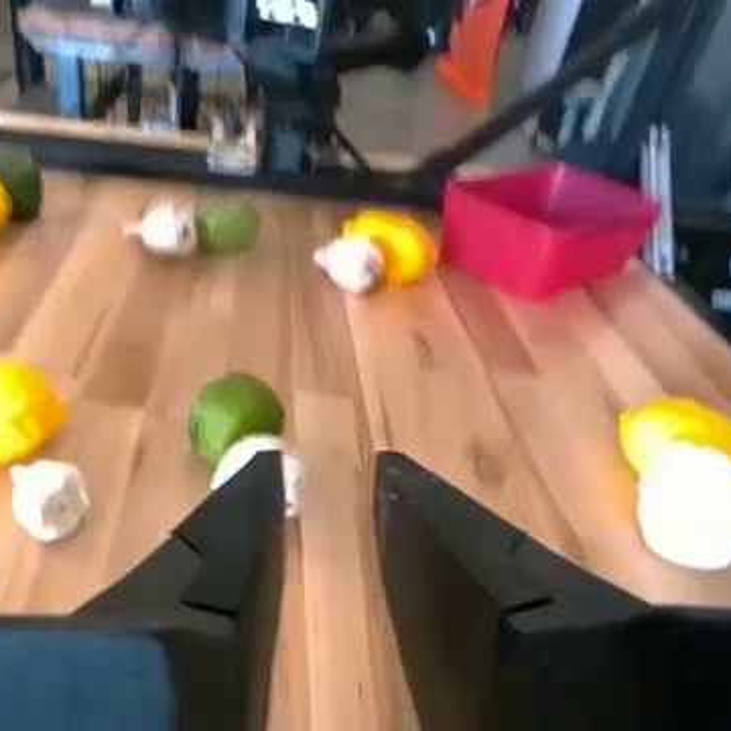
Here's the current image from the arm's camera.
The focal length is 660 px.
Query: If the next step is grabbing the garlic bulb at pixel (49, 494), which way, right or left in the camera image, should the gripper head?
Result: left
Query: If you stood in front of the camera, facing it, which way, right or left, would you turn your head to look straight at the yellow lemon at pixel (675, 419)?
Result: left
Query: If this photo were rotated 90 degrees counterclockwise, would the yellow lemon at pixel (675, 419) be above or below the garlic bulb at pixel (49, 494)?
Result: above
